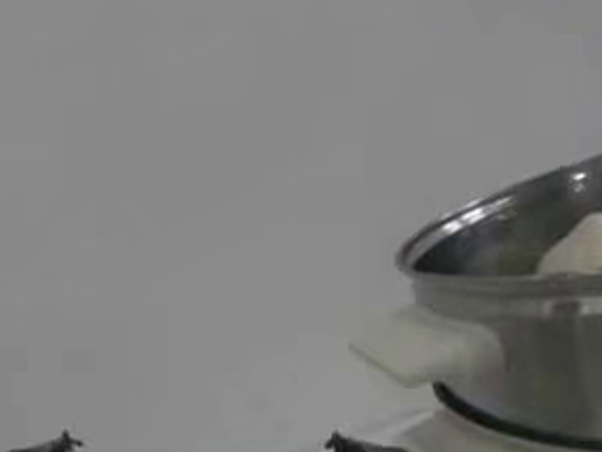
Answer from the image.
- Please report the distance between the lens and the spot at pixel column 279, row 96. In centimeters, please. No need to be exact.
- about 67 centimeters
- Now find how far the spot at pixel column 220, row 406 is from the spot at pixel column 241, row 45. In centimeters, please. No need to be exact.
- about 35 centimeters
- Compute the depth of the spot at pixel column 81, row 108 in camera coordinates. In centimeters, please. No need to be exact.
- about 63 centimeters
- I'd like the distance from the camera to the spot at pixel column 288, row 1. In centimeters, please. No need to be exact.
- about 67 centimeters
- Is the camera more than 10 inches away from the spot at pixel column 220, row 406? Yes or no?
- yes
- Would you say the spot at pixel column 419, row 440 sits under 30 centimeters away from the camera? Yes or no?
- no
